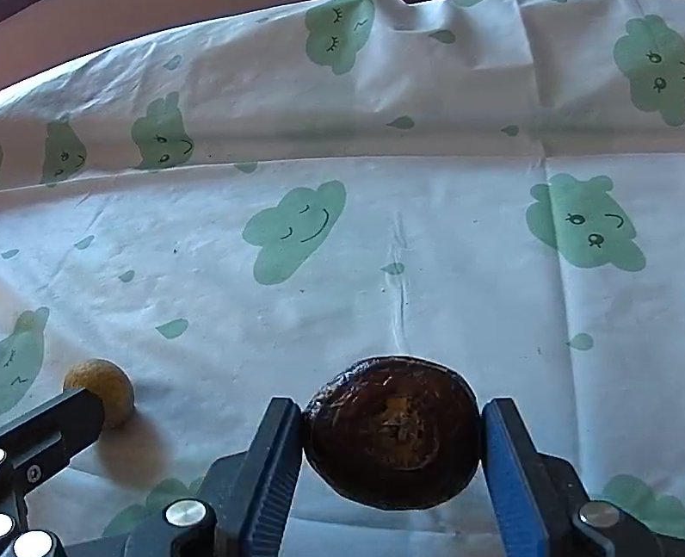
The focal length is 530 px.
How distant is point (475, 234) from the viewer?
205 mm

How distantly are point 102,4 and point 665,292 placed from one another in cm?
146.9

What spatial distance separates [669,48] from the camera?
0.215 m

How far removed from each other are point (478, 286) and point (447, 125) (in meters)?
0.104

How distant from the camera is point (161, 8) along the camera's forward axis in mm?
1340

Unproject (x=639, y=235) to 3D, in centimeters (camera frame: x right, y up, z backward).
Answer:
(11.7, 1.7, -18.5)

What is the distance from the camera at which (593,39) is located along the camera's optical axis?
23.2 centimetres

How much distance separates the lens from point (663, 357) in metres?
0.144

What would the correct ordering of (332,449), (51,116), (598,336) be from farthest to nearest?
(51,116) → (598,336) → (332,449)

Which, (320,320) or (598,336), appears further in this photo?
(320,320)

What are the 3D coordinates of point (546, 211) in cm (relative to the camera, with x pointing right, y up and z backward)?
(8.4, 2.8, -20.6)

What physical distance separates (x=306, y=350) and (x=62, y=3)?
1.350 metres

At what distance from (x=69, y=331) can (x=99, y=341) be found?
23 millimetres

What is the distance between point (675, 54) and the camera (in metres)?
0.214

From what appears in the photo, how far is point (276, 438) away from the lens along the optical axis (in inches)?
4.02

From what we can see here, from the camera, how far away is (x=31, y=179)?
33.7 cm

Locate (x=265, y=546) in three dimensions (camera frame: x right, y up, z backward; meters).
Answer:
(-0.014, -0.045, -0.080)

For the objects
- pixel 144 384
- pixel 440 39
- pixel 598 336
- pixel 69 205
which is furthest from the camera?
pixel 69 205

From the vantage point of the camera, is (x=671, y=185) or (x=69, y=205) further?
(x=69, y=205)

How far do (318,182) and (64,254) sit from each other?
0.477 ft

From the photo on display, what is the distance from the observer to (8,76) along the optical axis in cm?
101.9

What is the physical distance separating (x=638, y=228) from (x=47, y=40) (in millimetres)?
1368

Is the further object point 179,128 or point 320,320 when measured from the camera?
point 179,128
